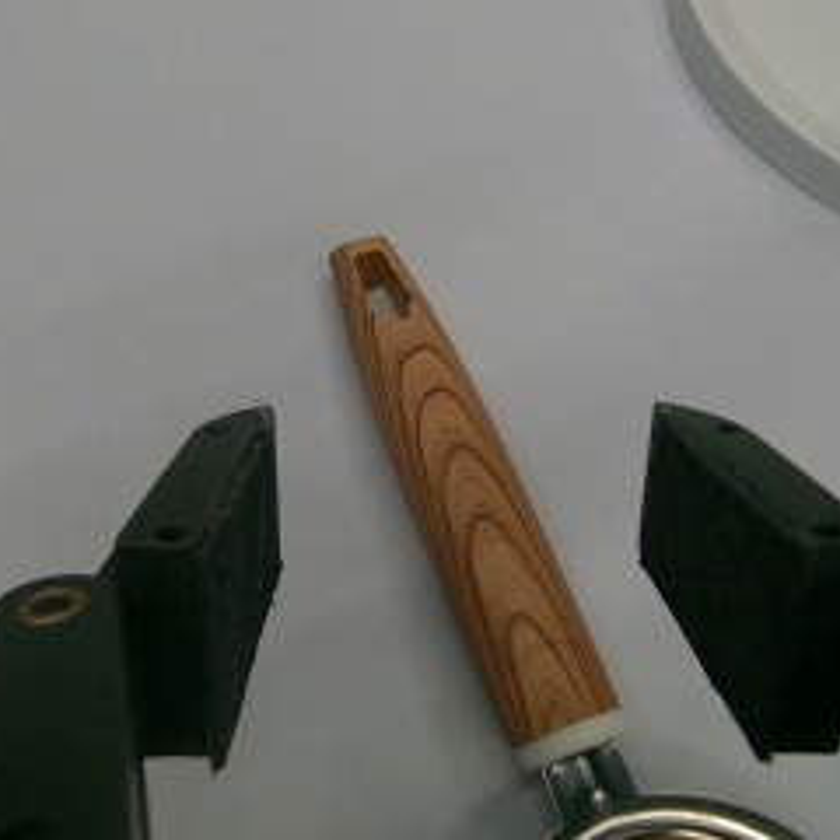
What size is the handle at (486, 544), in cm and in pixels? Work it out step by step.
Real size: about 11.5 cm
Endpoints: (353, 244), (577, 750)
Size in the image = sqrt((577 - 353)^2 + (750 - 244)^2) = 553 px
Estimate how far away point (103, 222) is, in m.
0.198
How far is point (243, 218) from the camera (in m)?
0.198
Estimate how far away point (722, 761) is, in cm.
14.0
